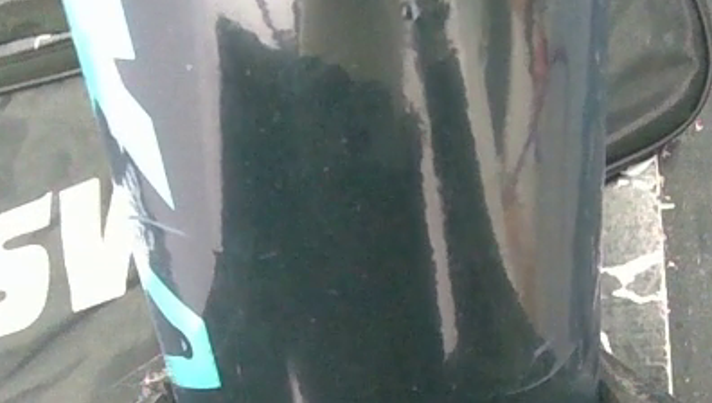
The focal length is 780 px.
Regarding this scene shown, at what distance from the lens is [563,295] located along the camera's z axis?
89mm

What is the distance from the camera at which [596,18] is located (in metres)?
0.082

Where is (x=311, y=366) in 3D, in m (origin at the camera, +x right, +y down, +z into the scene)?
(-0.005, 0.018, 0.084)

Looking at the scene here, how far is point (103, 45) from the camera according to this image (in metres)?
0.078

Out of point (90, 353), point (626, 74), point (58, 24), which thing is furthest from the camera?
point (58, 24)

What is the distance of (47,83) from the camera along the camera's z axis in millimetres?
329

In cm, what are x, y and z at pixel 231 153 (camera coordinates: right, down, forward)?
(-1.2, -0.4, 7.5)

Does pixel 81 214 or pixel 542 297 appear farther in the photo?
pixel 81 214

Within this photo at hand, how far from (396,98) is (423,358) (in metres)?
0.029

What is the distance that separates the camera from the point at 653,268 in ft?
0.859

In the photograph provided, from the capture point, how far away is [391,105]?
0.072 meters

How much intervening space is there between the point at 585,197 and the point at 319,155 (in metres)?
0.033

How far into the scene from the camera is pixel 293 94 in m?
0.072

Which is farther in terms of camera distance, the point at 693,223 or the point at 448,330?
the point at 693,223

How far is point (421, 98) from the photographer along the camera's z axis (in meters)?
0.072

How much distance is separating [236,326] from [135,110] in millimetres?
25

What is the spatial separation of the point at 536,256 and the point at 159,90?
0.139 feet

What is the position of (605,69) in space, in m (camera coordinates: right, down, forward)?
(0.028, -0.015, 0.088)

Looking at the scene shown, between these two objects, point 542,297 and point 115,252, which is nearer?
point 542,297

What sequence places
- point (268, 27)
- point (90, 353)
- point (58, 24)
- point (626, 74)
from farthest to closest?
point (58, 24) > point (90, 353) > point (626, 74) > point (268, 27)

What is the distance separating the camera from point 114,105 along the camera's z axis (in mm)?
81

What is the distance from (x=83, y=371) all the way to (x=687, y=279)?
0.225m
